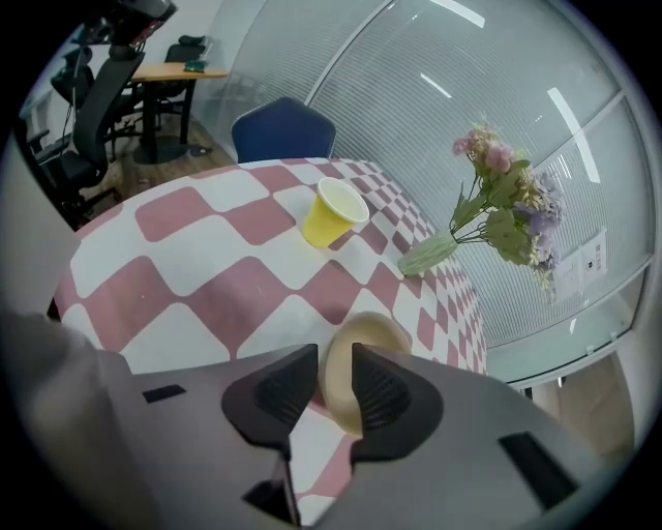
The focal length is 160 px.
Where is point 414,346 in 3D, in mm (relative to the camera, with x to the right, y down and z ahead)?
(143, 142, 252)

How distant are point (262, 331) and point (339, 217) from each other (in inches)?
5.64

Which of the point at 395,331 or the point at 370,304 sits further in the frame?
the point at 370,304

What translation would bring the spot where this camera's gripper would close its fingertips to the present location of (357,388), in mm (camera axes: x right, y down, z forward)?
(22, 29, -15)

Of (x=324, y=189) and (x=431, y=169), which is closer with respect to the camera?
(x=324, y=189)

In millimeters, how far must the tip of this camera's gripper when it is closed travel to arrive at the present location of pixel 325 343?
72

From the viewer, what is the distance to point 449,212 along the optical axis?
0.700 metres

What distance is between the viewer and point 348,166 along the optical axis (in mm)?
487

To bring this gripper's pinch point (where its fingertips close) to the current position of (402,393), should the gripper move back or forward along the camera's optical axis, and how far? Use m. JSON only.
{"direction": "back", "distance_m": 0.053}

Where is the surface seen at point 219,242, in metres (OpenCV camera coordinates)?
(-0.129, -0.028, 0.153)

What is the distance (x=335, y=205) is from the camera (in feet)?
0.616

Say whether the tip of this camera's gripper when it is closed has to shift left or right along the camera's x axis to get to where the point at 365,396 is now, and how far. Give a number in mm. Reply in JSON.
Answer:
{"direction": "right", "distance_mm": 26}

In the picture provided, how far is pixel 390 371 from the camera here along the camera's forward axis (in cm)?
6.6

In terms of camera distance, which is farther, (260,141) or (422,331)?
(260,141)

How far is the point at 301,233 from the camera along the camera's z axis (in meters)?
0.229

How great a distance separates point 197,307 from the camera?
115 millimetres

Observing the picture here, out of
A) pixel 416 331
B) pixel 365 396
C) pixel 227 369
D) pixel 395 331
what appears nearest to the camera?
pixel 227 369

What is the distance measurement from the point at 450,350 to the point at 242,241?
19.30 inches

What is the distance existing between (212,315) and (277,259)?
0.095 meters

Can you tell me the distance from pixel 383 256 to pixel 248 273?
26.0 centimetres

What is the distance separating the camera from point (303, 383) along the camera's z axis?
9.0 centimetres

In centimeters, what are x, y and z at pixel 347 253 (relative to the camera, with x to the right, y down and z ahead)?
(2.0, -2.5, 26.5)

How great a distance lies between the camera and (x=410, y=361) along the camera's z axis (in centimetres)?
7.1

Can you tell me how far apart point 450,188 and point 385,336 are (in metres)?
0.855

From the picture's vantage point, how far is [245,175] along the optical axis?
21.8 centimetres

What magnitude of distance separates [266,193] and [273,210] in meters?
0.039

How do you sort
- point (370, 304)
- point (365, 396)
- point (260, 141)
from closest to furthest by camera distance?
1. point (365, 396)
2. point (370, 304)
3. point (260, 141)
